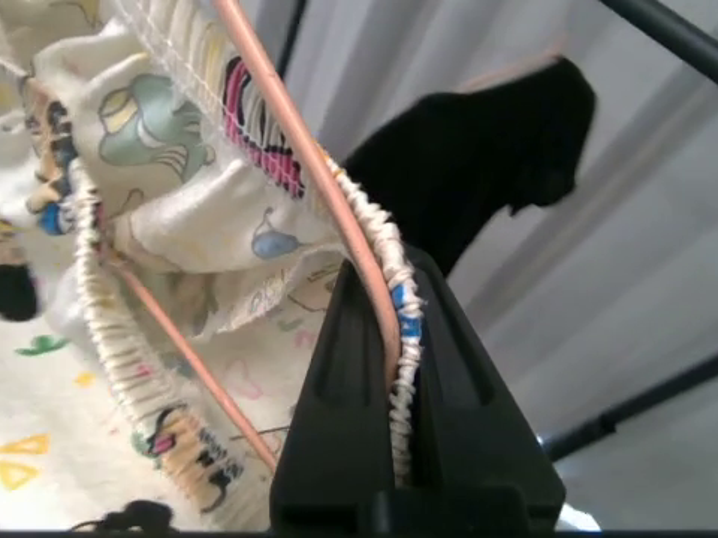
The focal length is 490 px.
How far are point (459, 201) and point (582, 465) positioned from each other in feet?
3.23

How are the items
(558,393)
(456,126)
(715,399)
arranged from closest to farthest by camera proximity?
1. (456,126)
2. (715,399)
3. (558,393)

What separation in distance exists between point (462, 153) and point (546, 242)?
1.934 ft

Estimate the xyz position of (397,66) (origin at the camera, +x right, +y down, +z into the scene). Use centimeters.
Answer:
(9.3, -49.9, 118.4)

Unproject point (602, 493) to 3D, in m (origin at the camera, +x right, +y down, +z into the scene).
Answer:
(0.638, 0.591, 1.270)

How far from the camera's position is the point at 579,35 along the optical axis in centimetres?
87.2

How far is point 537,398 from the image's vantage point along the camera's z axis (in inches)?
50.97

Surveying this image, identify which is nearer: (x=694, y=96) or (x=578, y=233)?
(x=694, y=96)

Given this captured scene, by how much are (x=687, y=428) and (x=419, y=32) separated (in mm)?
1055

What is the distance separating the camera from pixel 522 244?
114.4cm

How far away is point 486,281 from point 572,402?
37.2 cm

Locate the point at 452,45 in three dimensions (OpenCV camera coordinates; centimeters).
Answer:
(20.6, -49.4, 106.3)

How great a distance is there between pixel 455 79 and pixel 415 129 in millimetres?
613

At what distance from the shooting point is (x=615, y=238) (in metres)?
0.98

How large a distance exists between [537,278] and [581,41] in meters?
0.52

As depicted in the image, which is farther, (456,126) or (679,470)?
(679,470)

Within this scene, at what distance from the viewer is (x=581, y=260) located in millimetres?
1055

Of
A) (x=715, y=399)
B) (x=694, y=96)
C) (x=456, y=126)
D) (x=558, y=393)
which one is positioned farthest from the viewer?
(x=558, y=393)

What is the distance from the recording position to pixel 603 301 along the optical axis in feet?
3.48

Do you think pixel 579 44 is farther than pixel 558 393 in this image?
No

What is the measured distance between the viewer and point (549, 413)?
1287mm

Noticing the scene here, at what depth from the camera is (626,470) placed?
3.912 ft

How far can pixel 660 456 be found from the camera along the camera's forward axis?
3.656 feet
